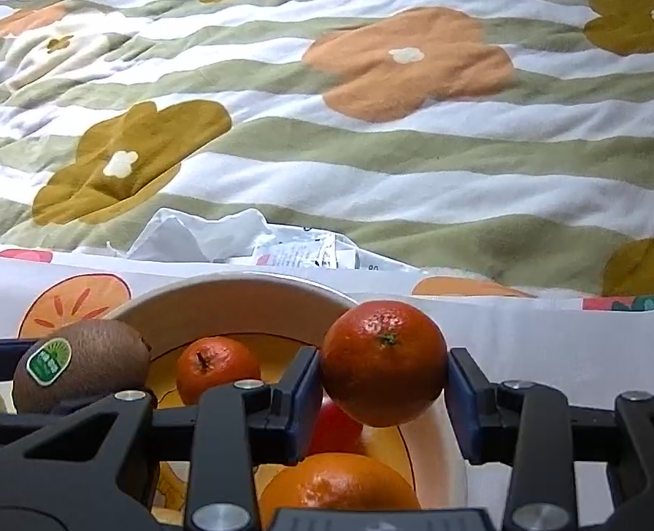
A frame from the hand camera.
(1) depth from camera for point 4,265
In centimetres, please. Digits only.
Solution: 34.7
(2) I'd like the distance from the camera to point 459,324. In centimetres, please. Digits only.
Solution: 26.1
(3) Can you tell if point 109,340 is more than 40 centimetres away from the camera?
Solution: nope
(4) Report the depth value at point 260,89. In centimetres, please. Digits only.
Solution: 71.2
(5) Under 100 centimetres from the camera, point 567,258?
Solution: yep
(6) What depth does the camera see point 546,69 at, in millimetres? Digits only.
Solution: 649
